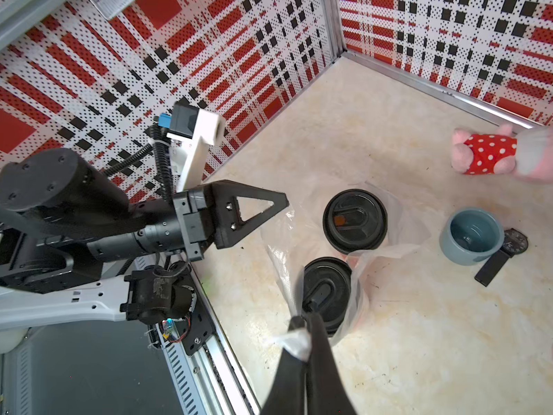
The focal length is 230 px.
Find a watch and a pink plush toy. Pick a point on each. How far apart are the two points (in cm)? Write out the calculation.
Watch: at (516, 244), depth ≈ 39.6 cm
Pink plush toy: at (542, 156), depth ≈ 37.4 cm
Offset across the image ≈ 13.7 cm
Depth offset = 39.6 - 37.4 = 2.2 cm
Total distance = √(offset across the image² + depth offset²) = √(13.7² + 2.2²) = 13.9 cm
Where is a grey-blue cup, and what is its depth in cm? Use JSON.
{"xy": [472, 232], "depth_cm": 41.1}
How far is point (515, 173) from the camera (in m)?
0.40
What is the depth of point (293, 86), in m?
0.77
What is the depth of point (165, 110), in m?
0.56
